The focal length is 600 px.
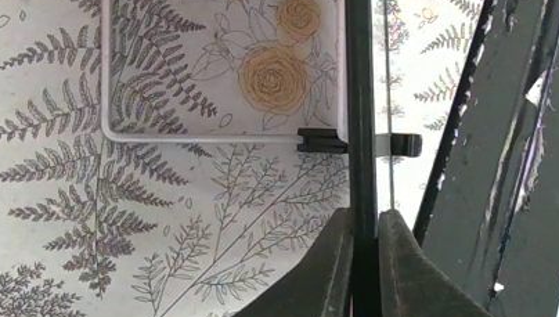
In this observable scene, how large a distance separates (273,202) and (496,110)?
0.556 feet

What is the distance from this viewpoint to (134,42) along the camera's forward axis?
0.305 meters

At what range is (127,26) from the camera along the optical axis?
30.5cm

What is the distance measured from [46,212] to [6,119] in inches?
1.74

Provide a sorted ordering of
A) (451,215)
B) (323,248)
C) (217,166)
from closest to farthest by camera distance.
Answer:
(323,248) → (217,166) → (451,215)

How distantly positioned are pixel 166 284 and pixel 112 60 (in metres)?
0.111

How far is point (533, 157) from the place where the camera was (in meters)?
0.388

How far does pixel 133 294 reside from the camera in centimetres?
29.3

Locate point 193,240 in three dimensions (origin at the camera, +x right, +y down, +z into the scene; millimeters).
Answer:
(-41, 40, 305)

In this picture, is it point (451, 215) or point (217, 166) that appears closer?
point (217, 166)

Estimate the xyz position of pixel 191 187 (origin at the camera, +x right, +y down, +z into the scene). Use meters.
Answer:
(-0.042, 0.014, 0.307)

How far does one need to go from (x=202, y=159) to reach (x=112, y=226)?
0.052 m

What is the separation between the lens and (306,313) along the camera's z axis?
8.3cm

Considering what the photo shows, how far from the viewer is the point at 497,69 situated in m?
0.386

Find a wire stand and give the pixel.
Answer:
[105,40]

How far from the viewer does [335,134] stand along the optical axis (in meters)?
0.334

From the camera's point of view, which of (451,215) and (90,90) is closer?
(90,90)

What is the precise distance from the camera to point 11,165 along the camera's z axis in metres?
0.281
